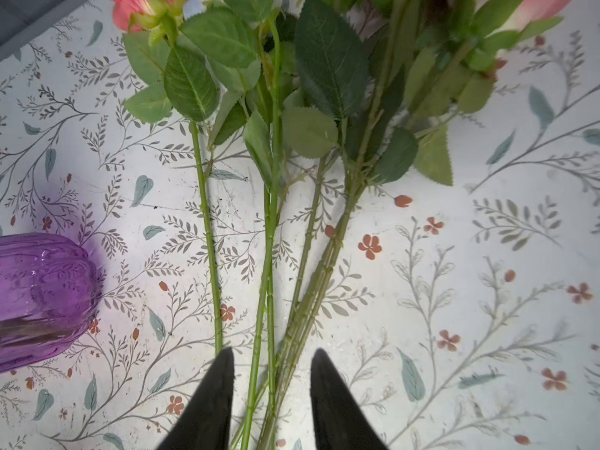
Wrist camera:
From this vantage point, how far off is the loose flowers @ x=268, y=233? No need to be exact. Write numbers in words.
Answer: Nineteen centimetres
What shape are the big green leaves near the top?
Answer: Oval with pointed tips
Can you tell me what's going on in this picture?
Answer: Several long-stemmed pink flowers with green leaves lie on a floral-patterned surface beside a purple see-through vessel, with dark gripper fingers reaching in from the bottom edge.
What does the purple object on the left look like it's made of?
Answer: Clear tinted glass or plastic
